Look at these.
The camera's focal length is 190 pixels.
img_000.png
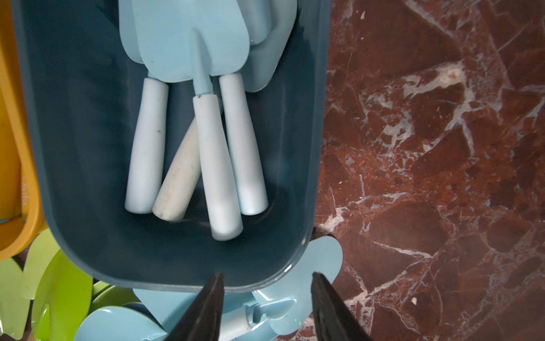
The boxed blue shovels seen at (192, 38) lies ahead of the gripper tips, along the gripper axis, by nine centimetres.
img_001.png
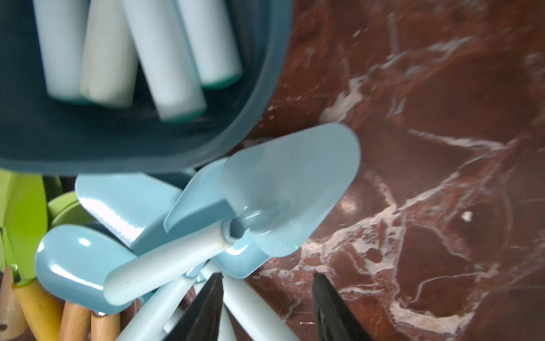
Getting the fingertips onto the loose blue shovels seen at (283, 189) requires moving one centimetre to the right, three centimetres up and three centimetres forward.
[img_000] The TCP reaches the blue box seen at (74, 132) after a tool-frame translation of thirteen centimetres to the left, five centimetres up and six centimetres forward.
